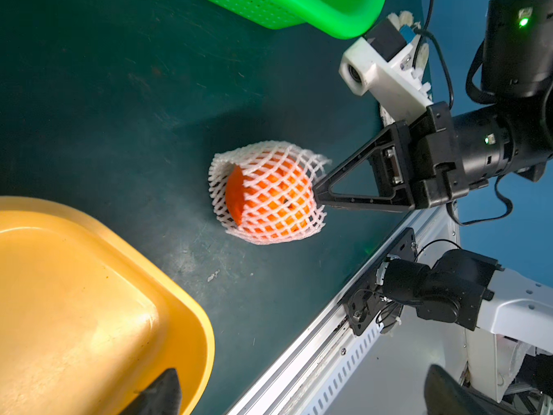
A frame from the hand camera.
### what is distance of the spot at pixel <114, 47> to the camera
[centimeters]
20.4 cm, roughly.

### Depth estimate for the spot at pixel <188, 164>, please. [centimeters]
I'd say 23.9 cm.

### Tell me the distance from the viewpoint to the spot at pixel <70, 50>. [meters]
0.191 m.

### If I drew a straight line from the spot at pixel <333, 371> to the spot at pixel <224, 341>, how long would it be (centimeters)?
~19.0 cm

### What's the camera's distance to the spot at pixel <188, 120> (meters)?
I'd estimate 0.237 m.

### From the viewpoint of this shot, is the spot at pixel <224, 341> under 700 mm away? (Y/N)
Y.

